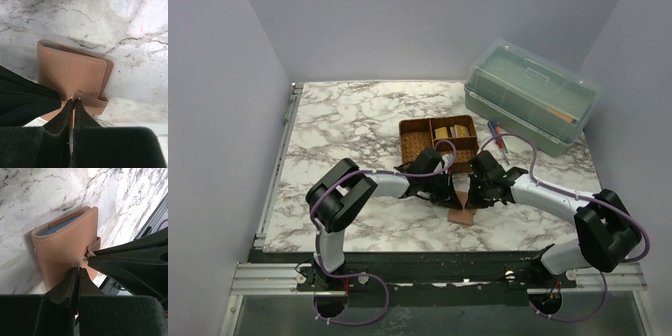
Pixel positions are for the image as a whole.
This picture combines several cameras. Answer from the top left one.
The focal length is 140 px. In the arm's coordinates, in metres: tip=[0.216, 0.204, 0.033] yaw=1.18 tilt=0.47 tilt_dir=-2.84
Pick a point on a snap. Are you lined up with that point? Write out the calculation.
Snap: pixel (72, 97)
Going straight down, the gripper lands at: (82, 92)
Offset right in the picture: about -0.005 m
Offset up in the picture: about 0.003 m
Picture right, in the arm's axes = (cos(yaw), sin(yaw)) = (cos(1.18), sin(1.18)) = (0.381, 0.925)
Picture up, in the arm's axes = (-sin(yaw), cos(yaw)) = (-0.925, 0.381)
Move = offset right * picture right + offset up * picture up = -0.005 * (0.381, 0.925) + 0.003 * (-0.925, 0.381) = (-0.005, -0.003) m
New position = tip + move = (0.216, 0.204) + (-0.005, -0.003) = (0.211, 0.201) m
Length of the move = sqrt((-0.005)^2 + (-0.003)^2) = 0.006 m
Lined up (within 0.02 m)? 0.006 < 0.02, so yes
